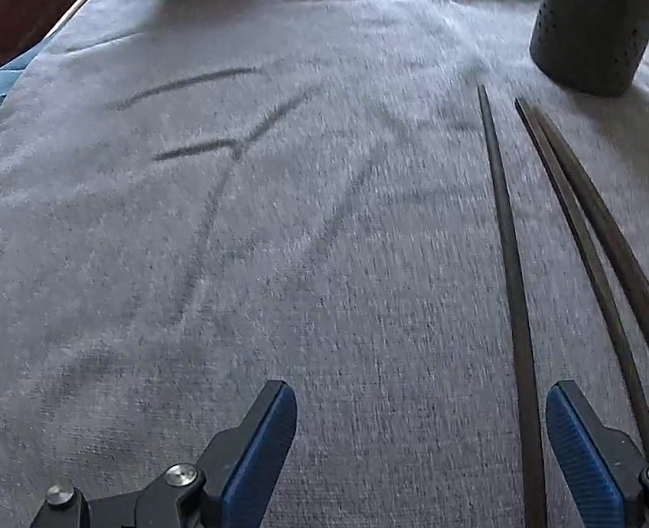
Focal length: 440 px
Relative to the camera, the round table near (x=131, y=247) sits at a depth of 192 mm.
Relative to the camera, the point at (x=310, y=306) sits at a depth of 166 mm.
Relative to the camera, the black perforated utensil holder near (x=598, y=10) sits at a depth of 181 mm.
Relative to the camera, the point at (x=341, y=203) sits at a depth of 191 mm.
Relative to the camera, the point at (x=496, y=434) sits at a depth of 131 mm.
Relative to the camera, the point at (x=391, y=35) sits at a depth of 271 mm.
